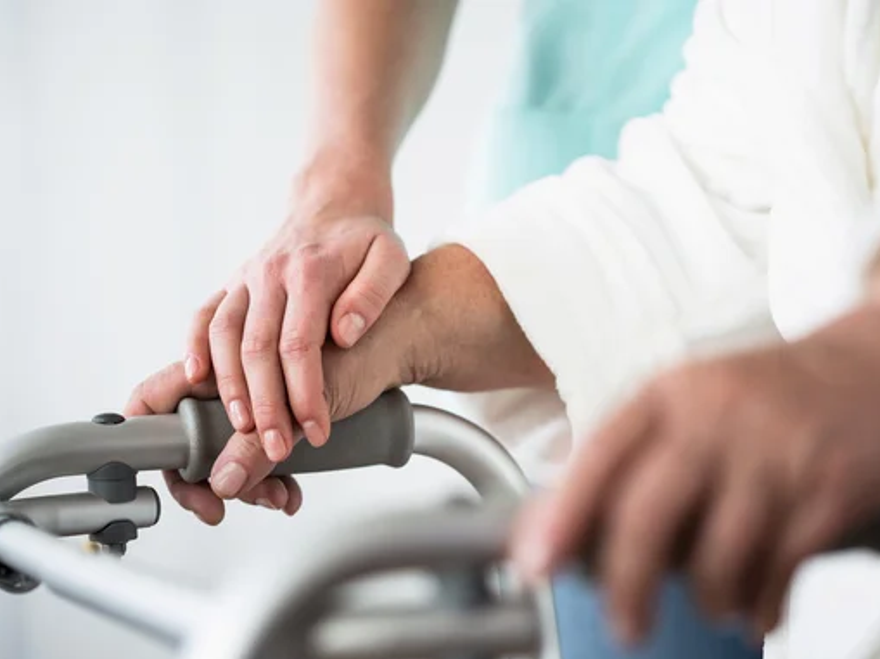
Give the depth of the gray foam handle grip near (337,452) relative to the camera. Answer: ~97.1 cm
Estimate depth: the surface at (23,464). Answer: ~90.0 cm
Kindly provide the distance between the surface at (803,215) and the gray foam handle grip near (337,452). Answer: ~26.4 cm
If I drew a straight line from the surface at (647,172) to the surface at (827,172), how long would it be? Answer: ~15.3 cm
